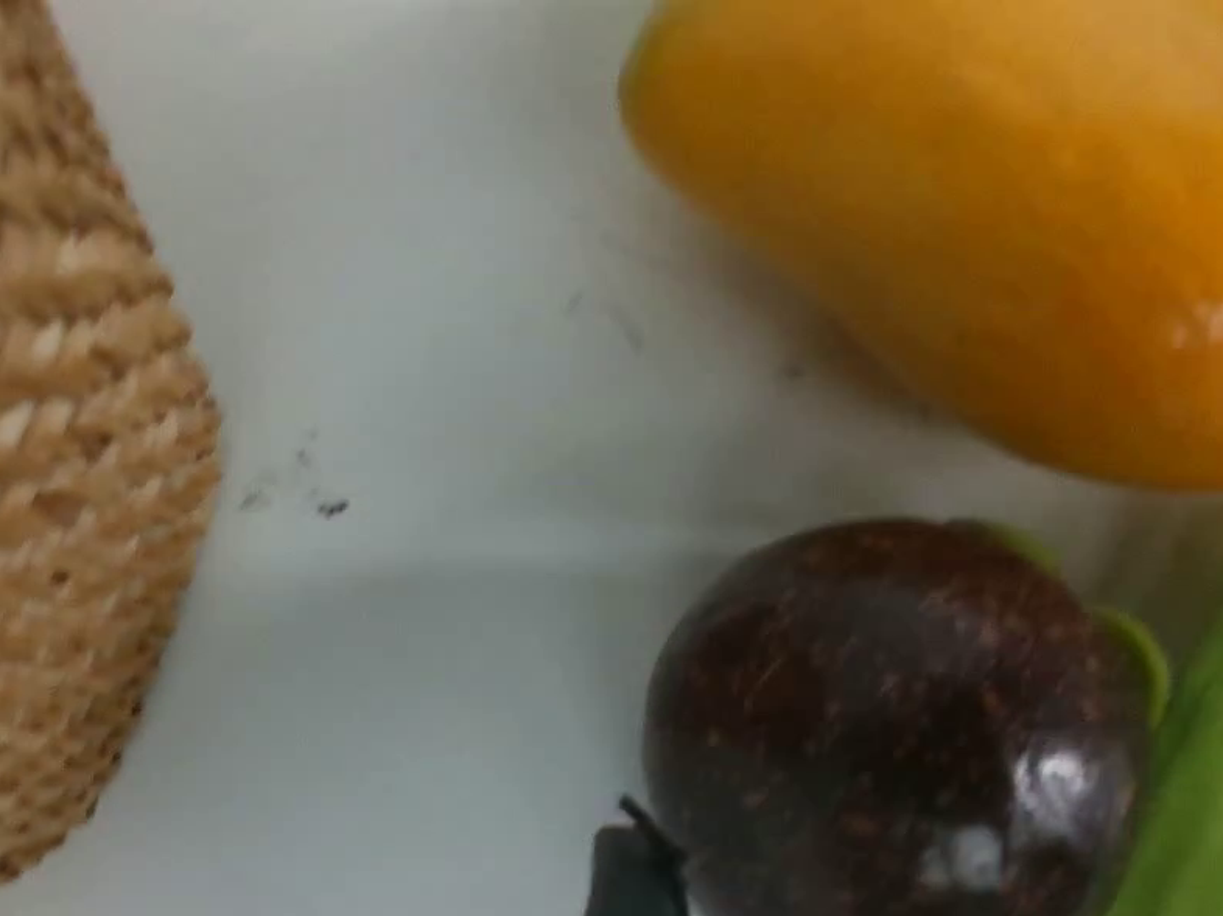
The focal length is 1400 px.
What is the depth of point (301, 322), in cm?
23.1
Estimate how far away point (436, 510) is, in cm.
22.6
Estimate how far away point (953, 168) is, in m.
0.176
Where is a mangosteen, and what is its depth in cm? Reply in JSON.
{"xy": [900, 697], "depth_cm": 16.3}
